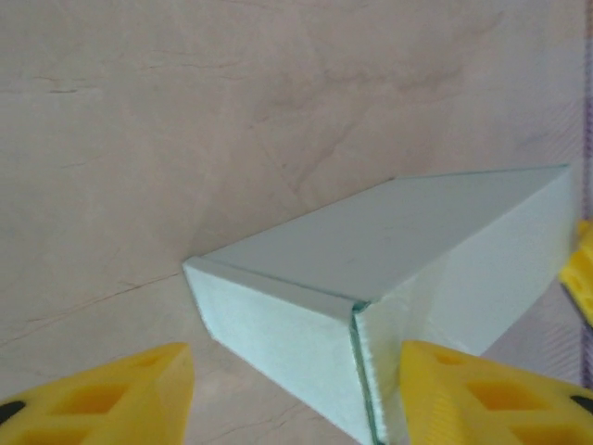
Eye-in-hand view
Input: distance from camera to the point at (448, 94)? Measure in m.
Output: It's roughly 0.285 m from the lens.
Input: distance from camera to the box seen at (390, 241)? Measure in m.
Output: It's roughly 0.124 m from the lens.
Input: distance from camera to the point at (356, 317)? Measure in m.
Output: It's roughly 0.084 m from the lens.
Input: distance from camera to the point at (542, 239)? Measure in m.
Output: It's roughly 0.148 m from the lens.
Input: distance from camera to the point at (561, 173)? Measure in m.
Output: It's roughly 0.154 m from the lens.
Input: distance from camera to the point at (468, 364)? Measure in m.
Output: It's roughly 0.075 m from the lens.
